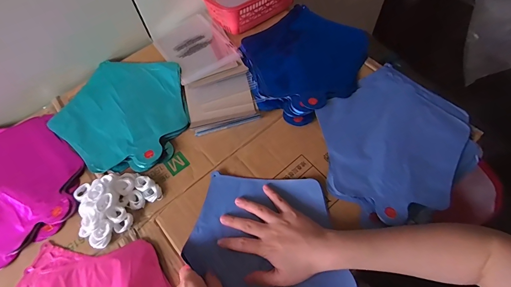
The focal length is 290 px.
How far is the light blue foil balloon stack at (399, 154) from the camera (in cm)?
47.7
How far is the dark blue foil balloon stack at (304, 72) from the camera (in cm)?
57.4
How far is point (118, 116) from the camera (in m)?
0.52
